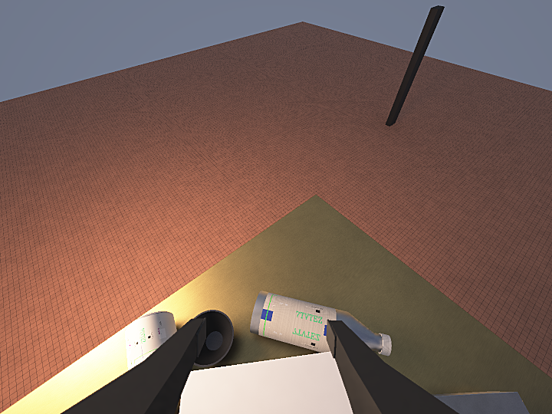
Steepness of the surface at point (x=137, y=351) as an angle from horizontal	16 deg
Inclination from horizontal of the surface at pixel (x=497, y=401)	0 deg
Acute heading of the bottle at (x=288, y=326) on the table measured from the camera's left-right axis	14 deg
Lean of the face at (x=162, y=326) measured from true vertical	45 deg
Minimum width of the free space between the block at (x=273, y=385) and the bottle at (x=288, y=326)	0.5 centimetres
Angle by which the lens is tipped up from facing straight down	39 deg
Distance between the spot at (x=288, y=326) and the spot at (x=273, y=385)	9.6 centimetres
